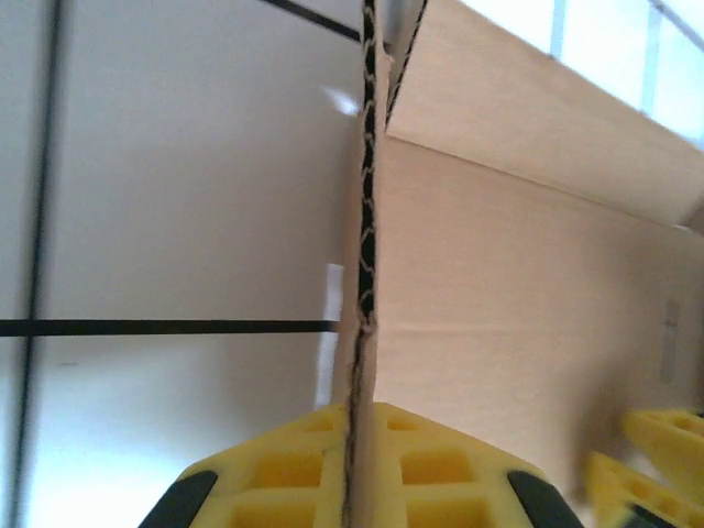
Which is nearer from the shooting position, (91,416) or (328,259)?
(91,416)

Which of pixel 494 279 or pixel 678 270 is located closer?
pixel 494 279

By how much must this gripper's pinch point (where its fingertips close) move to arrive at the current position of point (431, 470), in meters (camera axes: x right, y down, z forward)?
(0.012, 0.000, -0.021)

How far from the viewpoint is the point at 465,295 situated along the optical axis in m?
0.186

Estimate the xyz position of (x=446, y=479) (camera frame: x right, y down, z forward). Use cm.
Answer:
(1.6, 3.6, 7.3)

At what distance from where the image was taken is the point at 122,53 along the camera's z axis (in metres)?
0.110

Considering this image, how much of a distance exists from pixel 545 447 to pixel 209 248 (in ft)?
0.660

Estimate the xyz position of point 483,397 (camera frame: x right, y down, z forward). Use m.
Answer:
(0.060, 0.059, 0.196)

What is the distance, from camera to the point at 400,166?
16.2 cm

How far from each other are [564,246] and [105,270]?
21.0 cm

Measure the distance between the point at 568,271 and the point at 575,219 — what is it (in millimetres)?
28

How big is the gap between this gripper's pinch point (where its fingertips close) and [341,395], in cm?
6.1

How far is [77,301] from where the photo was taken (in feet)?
0.354

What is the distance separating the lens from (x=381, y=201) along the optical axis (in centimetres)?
15.8

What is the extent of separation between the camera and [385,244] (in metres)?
0.160

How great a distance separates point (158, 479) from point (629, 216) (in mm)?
281

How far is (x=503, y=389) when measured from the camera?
20.3 cm

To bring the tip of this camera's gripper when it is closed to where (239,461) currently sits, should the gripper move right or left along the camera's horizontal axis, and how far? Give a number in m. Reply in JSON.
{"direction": "left", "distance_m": 0.019}

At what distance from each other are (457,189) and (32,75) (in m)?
0.143

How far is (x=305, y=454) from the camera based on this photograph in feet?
0.234

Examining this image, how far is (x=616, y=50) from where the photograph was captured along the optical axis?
9.63 inches

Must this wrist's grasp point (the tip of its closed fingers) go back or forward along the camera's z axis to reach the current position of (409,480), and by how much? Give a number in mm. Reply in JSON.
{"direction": "back", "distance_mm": 22}

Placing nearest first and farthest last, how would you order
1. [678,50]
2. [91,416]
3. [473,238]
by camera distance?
[91,416] < [473,238] < [678,50]

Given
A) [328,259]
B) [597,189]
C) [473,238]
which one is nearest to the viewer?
[328,259]

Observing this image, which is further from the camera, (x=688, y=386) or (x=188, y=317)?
(x=688, y=386)

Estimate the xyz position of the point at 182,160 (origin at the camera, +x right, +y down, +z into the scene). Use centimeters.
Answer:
(-4.6, -2.9, 12.0)

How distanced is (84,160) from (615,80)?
0.270 meters
